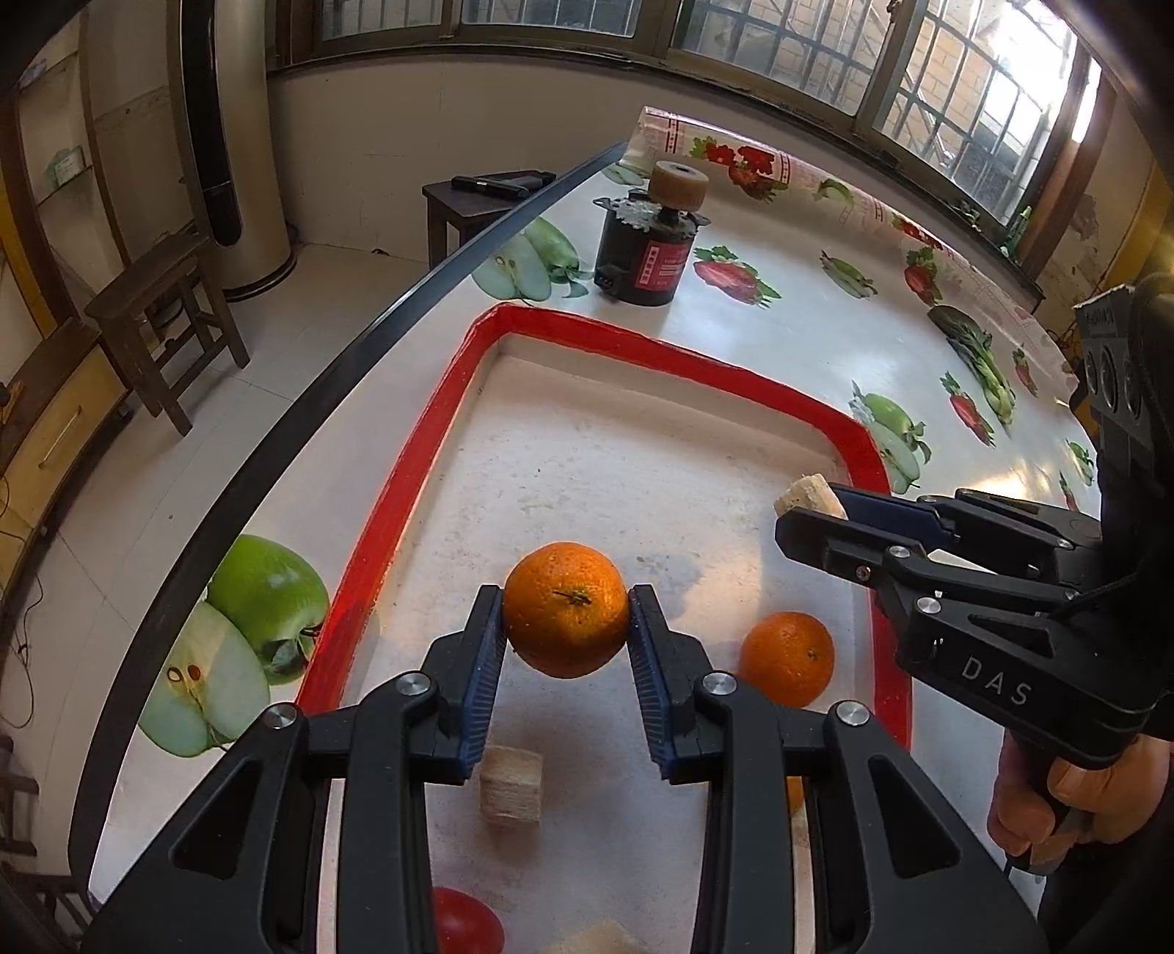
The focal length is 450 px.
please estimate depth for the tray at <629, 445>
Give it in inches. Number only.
7.8
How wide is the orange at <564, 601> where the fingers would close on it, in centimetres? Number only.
3.2
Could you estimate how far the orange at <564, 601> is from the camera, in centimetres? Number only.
10.5
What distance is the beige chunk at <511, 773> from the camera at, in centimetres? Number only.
10.4
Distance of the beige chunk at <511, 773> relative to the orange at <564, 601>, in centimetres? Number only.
5.3
